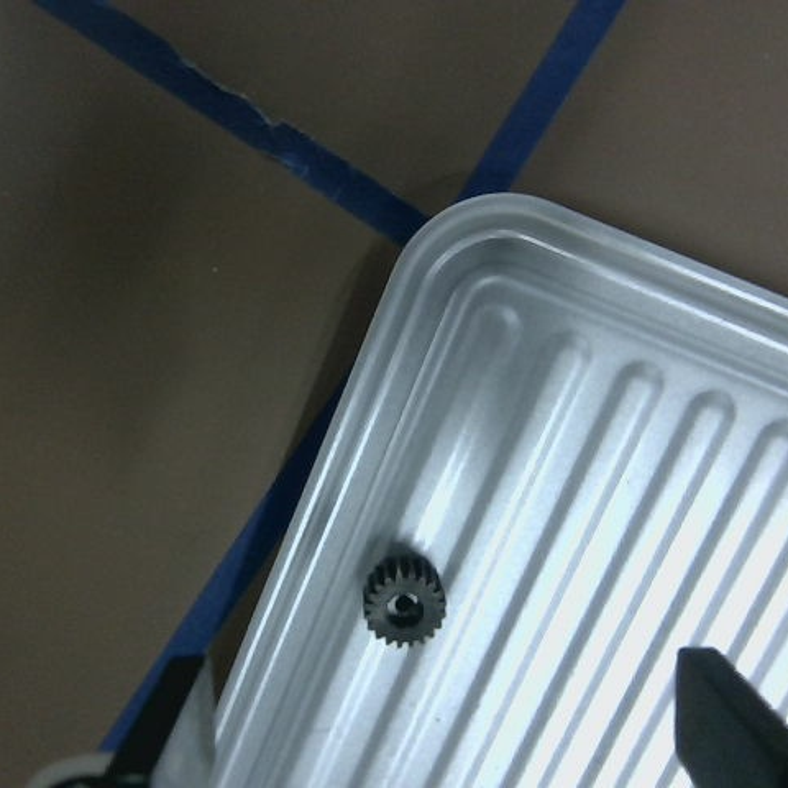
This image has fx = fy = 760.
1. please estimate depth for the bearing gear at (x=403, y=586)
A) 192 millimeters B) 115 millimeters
A
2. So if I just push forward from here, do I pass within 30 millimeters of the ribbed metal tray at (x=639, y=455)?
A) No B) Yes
A
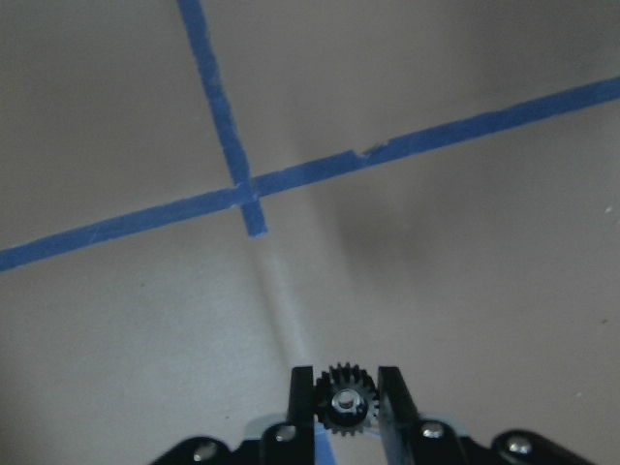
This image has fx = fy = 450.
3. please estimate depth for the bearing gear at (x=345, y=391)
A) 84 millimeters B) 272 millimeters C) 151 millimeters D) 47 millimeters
C
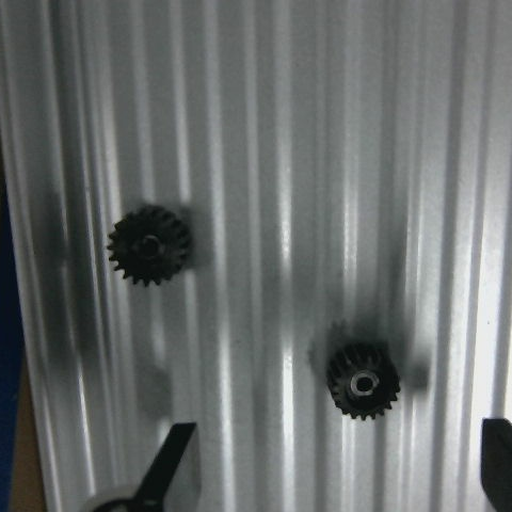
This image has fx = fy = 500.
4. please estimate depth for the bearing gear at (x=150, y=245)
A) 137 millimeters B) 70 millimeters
A
